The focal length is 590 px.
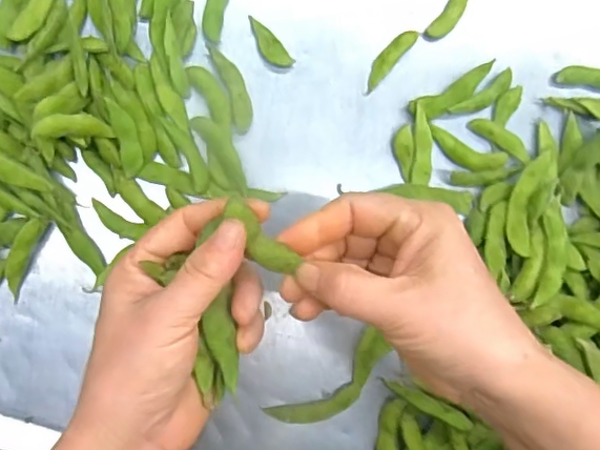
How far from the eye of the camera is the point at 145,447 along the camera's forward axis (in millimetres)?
254

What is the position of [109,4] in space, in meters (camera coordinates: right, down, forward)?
(-0.125, -0.144, 0.371)

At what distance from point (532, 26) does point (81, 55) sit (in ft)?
1.045

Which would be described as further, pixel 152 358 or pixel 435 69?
pixel 435 69

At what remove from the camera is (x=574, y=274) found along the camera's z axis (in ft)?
1.347

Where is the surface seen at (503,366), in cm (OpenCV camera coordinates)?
(8.3, 5.8, 25.3)

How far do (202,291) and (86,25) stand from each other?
0.237 m

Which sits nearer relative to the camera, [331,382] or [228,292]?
[228,292]

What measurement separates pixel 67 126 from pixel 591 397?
1.007 ft

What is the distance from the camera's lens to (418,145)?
421 mm

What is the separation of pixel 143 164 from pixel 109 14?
0.330 ft

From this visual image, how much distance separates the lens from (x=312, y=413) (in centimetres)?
40.1

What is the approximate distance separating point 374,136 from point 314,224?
0.163m

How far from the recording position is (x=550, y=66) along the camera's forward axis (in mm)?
439

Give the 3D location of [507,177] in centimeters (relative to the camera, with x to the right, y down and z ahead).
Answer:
(14.8, -3.5, 43.6)

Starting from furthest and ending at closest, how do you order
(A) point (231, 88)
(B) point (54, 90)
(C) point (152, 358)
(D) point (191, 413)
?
(A) point (231, 88)
(B) point (54, 90)
(D) point (191, 413)
(C) point (152, 358)

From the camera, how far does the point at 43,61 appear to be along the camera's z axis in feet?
1.206

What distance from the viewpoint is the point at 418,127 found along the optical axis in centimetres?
41.9

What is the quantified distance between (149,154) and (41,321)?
0.435 feet

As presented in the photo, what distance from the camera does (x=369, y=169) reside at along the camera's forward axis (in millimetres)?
419

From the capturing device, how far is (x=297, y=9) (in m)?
0.415

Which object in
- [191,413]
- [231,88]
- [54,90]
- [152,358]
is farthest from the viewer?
[231,88]

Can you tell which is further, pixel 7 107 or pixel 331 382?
pixel 331 382
